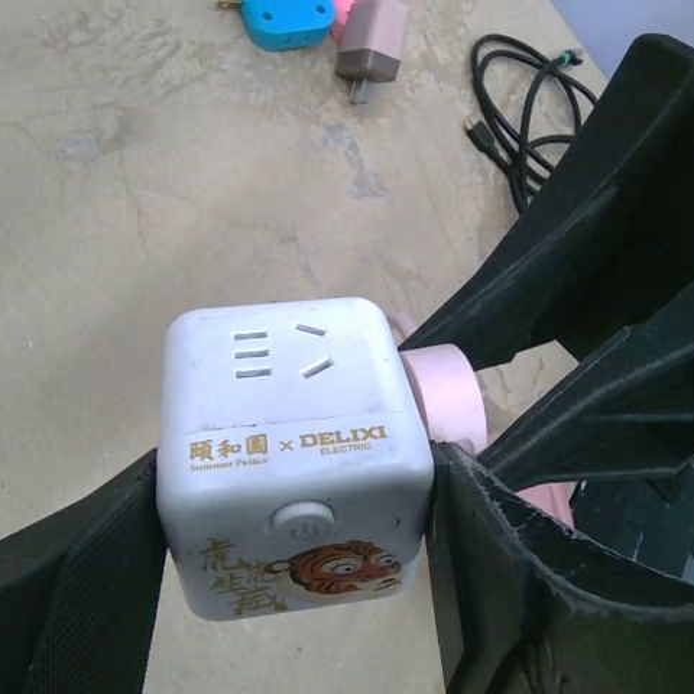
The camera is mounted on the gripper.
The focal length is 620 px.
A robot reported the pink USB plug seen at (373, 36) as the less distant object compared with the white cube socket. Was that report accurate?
No.
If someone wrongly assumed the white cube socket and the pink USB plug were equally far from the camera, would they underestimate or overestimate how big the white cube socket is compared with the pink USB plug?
Overestimate.
